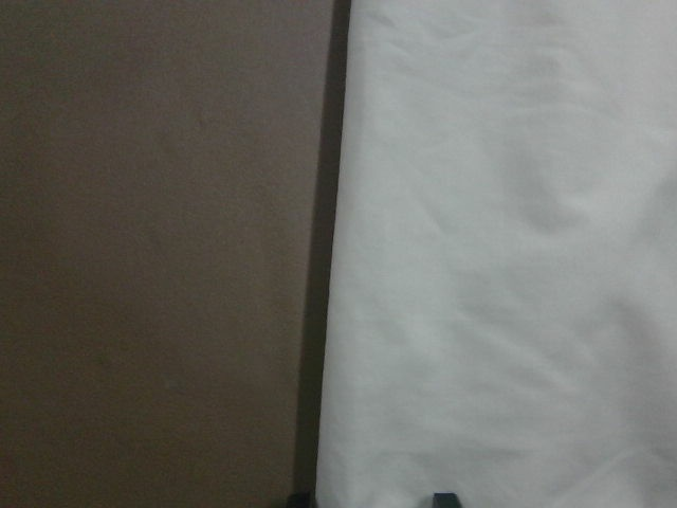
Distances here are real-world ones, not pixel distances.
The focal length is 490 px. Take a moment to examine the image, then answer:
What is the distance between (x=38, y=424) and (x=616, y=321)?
179mm

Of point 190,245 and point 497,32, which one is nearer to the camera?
point 190,245

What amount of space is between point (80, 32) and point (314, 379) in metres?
0.128

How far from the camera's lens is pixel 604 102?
0.181 m

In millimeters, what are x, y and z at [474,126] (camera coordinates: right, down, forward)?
(46, -45, 169)

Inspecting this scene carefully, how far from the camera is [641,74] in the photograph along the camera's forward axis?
0.621ft

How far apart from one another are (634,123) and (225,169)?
15.0 cm

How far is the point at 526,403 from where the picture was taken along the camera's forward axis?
152 millimetres

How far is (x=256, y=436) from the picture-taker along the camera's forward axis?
0.150m

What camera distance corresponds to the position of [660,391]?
0.528 feet

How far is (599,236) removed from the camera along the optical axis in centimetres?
16.9

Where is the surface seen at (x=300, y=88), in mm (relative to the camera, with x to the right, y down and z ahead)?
(-13, -56, 163)

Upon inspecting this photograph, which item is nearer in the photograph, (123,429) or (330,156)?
(123,429)

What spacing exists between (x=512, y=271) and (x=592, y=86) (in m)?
0.080

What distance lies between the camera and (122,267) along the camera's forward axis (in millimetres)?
145

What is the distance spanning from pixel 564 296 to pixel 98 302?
0.474 feet

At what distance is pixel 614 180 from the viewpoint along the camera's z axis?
0.175m

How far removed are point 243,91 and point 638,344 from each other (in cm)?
15.4

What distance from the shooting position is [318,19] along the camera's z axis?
16.7 cm

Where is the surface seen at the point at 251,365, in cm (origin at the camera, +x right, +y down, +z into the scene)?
(-2.7, 3.4, 15.2)
